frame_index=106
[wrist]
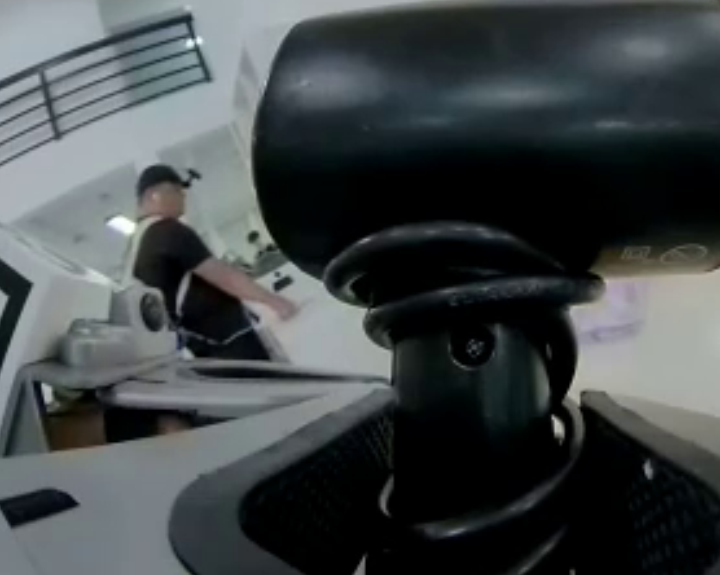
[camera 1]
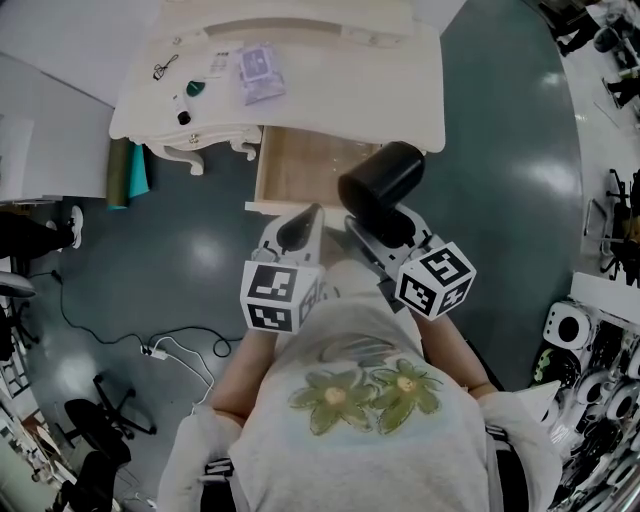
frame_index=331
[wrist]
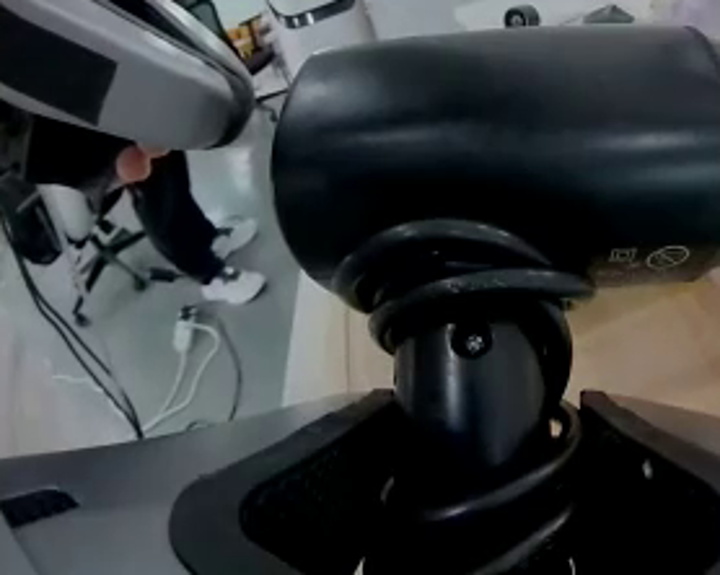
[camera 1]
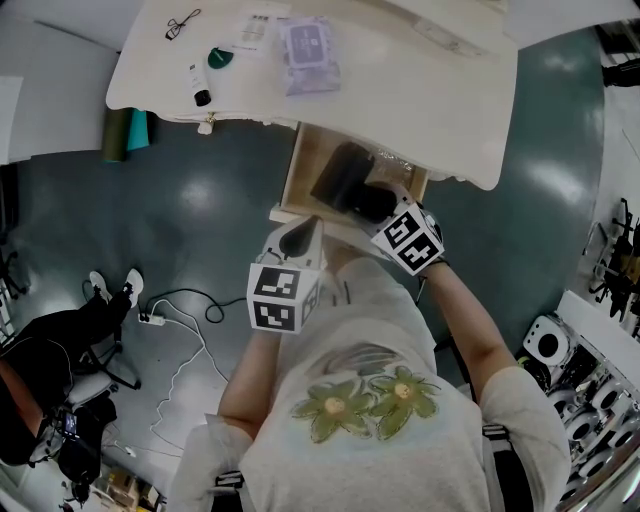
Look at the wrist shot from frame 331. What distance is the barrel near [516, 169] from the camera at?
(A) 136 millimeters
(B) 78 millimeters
(B)
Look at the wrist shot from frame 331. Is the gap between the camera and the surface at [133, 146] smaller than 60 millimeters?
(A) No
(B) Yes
(A)
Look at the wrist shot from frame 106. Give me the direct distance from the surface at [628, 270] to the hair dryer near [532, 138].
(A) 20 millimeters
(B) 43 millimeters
(B)
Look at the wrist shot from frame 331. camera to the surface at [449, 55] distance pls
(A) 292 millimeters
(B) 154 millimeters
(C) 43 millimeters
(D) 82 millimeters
(D)
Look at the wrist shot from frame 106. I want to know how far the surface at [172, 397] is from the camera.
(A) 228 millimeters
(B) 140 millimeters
(B)
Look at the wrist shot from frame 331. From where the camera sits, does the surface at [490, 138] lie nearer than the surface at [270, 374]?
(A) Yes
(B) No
(A)
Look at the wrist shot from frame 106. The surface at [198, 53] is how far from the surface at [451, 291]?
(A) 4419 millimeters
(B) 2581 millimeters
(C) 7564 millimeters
(A)
